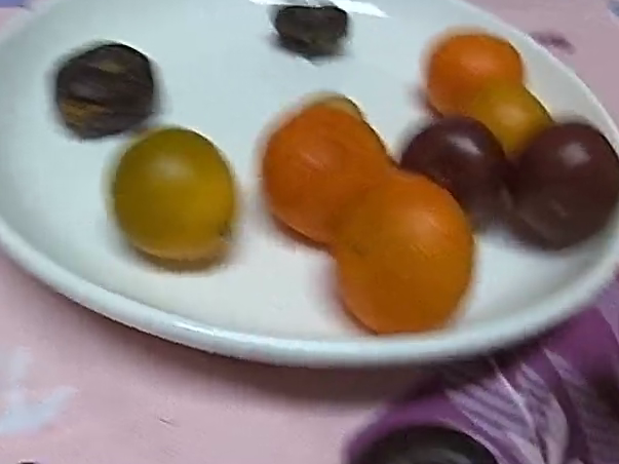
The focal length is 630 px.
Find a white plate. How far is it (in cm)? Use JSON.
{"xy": [37, 184], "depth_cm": 20.5}
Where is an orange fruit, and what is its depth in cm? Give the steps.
Position in the image: (402, 249)
Edge pixels: (335, 256), (474, 246)
Apparent size = sqrt((474 - 335)^2 + (256 - 246)^2) = 139 px
Real size ≈ 3.6 cm
Depth = focal length * real size / apparent size = 630 * 3.6 / 139 = 16.3 cm
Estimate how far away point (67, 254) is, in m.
0.18
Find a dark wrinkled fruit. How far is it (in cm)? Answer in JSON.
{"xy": [106, 87], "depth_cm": 21.4}
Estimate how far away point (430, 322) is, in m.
0.16
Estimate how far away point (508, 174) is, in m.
0.19
